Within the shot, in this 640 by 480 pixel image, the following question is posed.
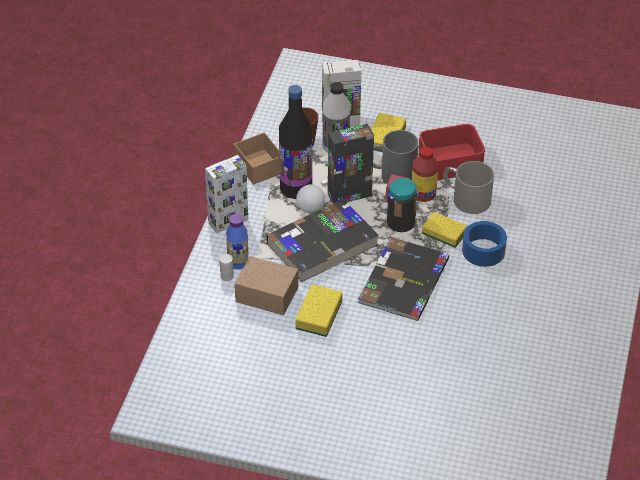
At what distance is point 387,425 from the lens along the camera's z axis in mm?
3306

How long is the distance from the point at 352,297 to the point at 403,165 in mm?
376

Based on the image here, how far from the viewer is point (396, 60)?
5.417 metres

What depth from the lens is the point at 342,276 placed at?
3598 millimetres

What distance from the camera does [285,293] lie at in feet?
11.417

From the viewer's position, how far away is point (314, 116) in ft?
12.691

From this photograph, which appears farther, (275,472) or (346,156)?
(346,156)

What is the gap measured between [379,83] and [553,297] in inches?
31.99

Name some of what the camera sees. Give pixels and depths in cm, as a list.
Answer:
- cylinder (226, 267): 355.6 cm

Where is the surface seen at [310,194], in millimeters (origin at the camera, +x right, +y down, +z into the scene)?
(-22, -104, 3691)

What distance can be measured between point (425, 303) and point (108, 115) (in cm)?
199.5

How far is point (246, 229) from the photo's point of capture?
11.675 ft

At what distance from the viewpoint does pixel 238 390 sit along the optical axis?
3.369 m

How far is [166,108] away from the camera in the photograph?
524.2cm

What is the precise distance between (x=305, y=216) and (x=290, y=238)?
7.8 centimetres

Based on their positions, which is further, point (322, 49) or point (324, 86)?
point (322, 49)

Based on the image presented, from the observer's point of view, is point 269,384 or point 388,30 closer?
point 269,384

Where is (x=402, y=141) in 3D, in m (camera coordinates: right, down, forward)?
(0.194, -0.231, 3.800)
